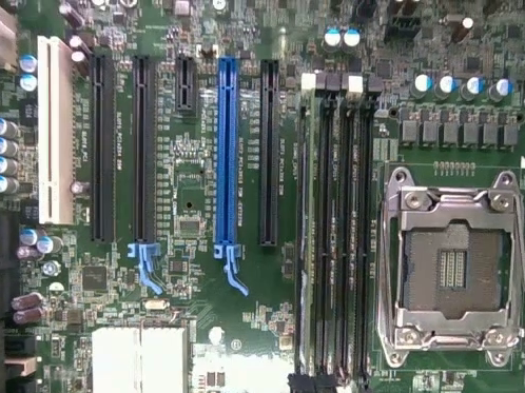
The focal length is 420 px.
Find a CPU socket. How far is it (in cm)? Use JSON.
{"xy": [455, 294], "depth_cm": 21.6}
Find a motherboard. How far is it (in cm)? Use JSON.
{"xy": [362, 194], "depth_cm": 21.2}
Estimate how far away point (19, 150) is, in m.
0.204
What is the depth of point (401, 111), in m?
0.212
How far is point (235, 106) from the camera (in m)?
0.204
